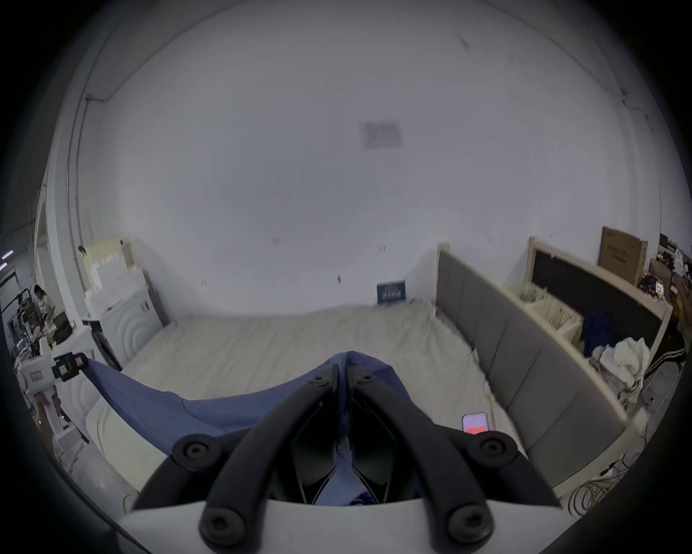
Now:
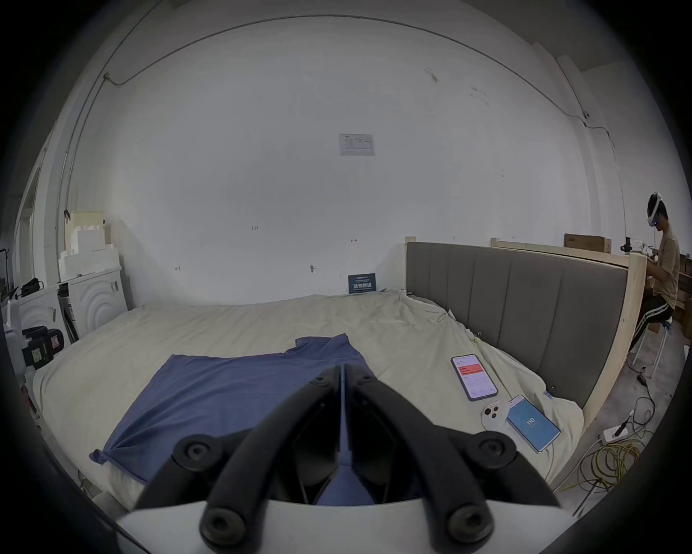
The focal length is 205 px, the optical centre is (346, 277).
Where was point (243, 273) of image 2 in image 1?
[269, 286]
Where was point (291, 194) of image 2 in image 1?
[310, 202]
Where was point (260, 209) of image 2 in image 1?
[278, 221]
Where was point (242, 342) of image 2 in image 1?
[276, 378]
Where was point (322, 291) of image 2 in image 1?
[350, 301]
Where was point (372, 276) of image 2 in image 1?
[402, 284]
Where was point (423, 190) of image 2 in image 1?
[459, 188]
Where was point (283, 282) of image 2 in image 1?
[310, 293]
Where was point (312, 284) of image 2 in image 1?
[340, 294]
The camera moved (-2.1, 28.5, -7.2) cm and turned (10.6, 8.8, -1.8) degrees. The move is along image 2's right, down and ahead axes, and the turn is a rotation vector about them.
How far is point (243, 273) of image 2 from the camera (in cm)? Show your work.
Match in image 1: (269, 286)
Lens distortion: too large to triangulate
Depth ≈ 119.8 cm
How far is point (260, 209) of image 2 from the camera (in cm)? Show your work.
Match in image 1: (278, 221)
Lens distortion: too large to triangulate
Depth ≈ 114.4 cm
